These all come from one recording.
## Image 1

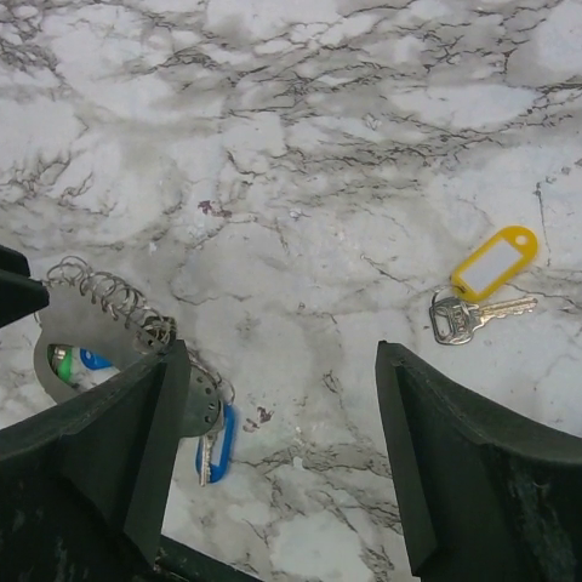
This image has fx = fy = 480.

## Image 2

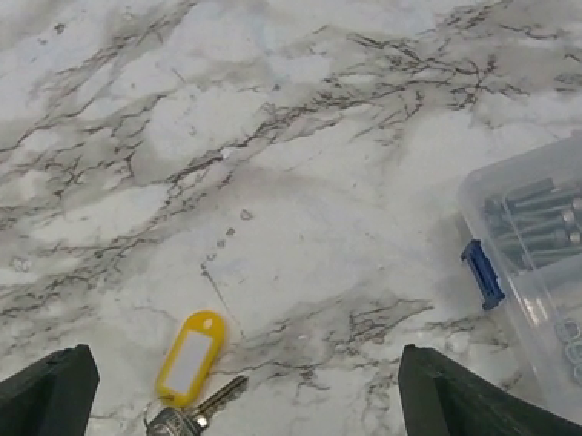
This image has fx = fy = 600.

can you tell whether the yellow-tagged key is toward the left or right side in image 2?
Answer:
left
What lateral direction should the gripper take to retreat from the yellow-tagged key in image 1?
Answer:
left
